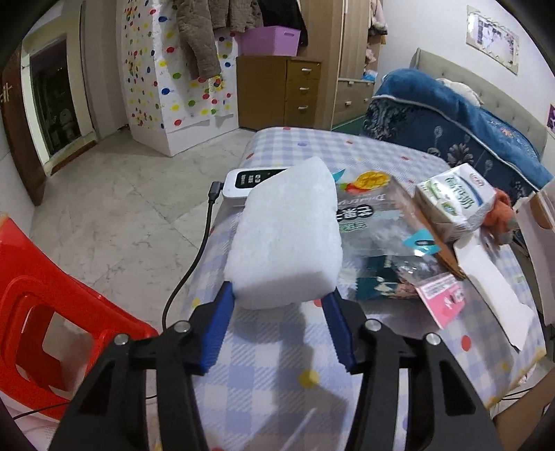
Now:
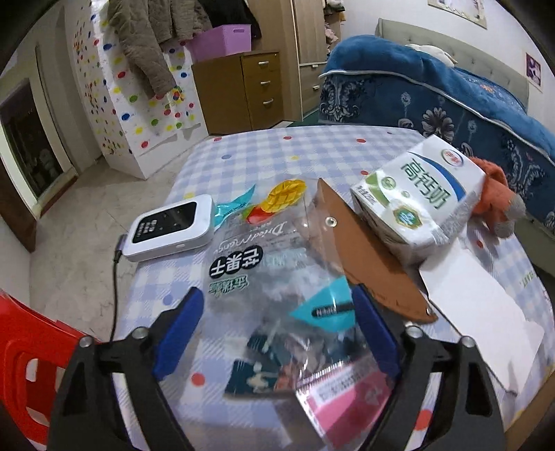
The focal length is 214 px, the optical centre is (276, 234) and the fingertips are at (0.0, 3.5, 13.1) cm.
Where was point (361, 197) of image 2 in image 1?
[423, 192]
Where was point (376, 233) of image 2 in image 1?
[428, 217]
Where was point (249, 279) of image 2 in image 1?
[367, 223]
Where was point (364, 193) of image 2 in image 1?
[424, 189]
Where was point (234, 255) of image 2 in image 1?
[348, 208]
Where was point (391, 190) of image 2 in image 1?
[439, 192]
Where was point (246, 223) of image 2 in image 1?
[346, 192]
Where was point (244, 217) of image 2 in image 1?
[342, 188]
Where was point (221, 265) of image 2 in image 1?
[338, 214]
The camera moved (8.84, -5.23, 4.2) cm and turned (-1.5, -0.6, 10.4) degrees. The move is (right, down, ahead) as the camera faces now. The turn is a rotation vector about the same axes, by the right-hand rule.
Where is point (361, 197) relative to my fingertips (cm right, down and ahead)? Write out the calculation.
Match in image 1: (423, 192)
Lens distortion: too large to triangulate
Depth: about 14.2 cm
Right of the camera: about 6.0 cm
Down from the camera: about -2.6 cm
From the fingertips = (right, down, depth) - fingertips = (6.0, -2.6, 14.2) - (0.0, 3.5, 13.1) = (6.0, -6.1, 1.1) cm
If I closed now, would that point be between the fingertips? no
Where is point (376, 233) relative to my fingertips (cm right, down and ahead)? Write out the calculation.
Match in image 1: (428, 217)
Lens distortion: too large to triangulate
Depth: about 14.3 cm
Right of the camera: about 7.2 cm
Down from the camera: about -0.1 cm
From the fingertips = (right, down, depth) - fingertips = (7.2, -0.1, 14.3) - (0.0, 3.5, 13.1) = (7.2, -3.6, 1.2) cm
If I closed now, would that point be between the fingertips? no
